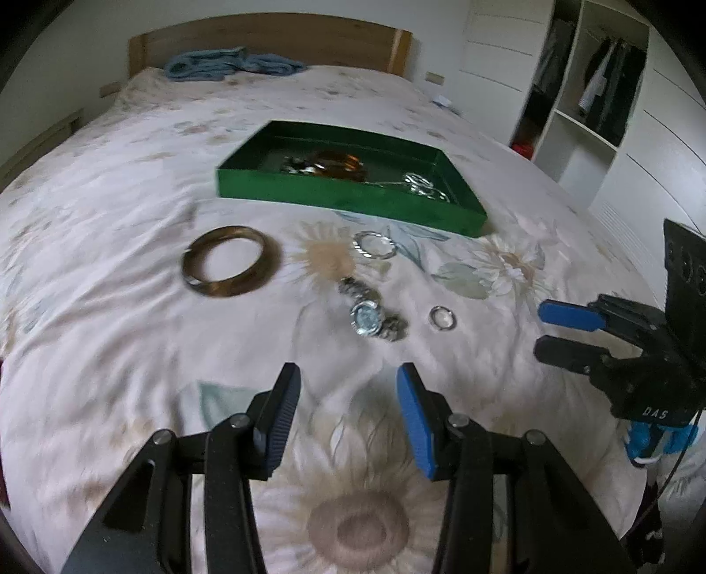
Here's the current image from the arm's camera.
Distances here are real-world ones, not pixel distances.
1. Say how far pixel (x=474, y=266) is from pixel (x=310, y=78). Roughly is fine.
~53 in
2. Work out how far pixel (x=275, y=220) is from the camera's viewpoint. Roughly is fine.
~9 in
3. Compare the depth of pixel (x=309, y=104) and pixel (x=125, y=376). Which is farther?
Pixel (x=309, y=104)
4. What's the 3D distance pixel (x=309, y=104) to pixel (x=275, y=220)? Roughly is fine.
~24 in
